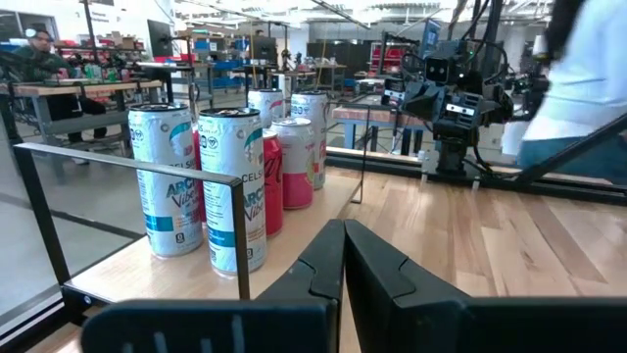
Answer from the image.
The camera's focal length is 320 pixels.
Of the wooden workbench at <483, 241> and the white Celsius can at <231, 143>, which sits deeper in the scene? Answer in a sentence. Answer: Between the white Celsius can at <231, 143> and the wooden workbench at <483, 241>, the one that lies farther from the camera is the wooden workbench.
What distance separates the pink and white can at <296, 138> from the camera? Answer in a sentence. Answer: From the lens, the pink and white can at <296, 138> is about 417 millimeters away.
